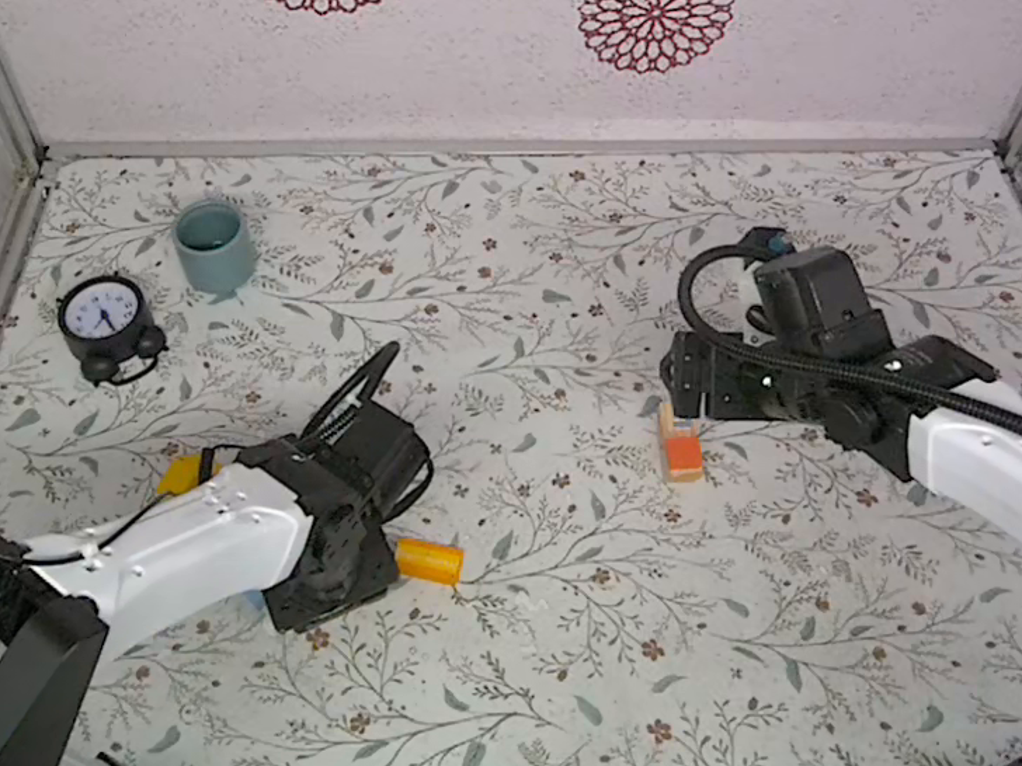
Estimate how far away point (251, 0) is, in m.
1.128
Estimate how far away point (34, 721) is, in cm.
44.1
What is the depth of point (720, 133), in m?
1.282
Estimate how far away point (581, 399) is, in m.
1.024
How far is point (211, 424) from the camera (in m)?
1.006
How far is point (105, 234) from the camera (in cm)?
116.0
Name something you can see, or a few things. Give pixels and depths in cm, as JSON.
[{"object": "black alarm clock", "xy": [105, 320], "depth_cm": 104.9}, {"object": "teal ceramic cup", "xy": [216, 239], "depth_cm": 110.5}]
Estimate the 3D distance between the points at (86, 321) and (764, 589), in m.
0.695
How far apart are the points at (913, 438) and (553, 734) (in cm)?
40.7
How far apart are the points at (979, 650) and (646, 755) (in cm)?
29.7
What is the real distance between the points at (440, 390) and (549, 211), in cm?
26.6
